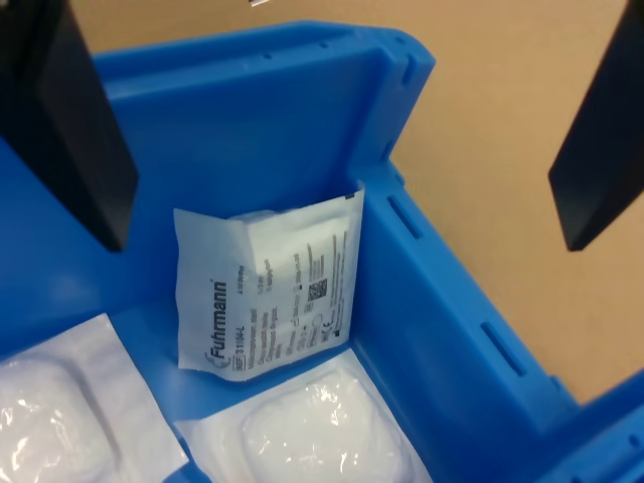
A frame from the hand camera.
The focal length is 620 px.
Input: What is the depth value of the bin wall at pixel column 443, row 322?
Output: That's 20.9 cm.
Input: distance camera the surface at column 256, row 337
Output: Estimated at 22.5 cm.
Input: what is distance of the surface at column 612, row 287 to the camera
Output: Close to 29.0 cm.
Input: Estimate the camera's range to the surface at column 392, row 291.
Output: Maybe 22.9 cm.
Input: Give me the range from the camera to the surface at column 392, row 336.
Output: Maybe 23.9 cm.
Input: Taking 8.8 cm as the threshold, is the surface at column 88, row 278 beyond it from the camera? (Y/N)
Output: Y.
Input: Find the depth of the surface at column 338, row 418.
Output: I'd say 21.5 cm.
Input: What is the depth value of the surface at column 246, row 383?
Output: Looks like 23.9 cm.
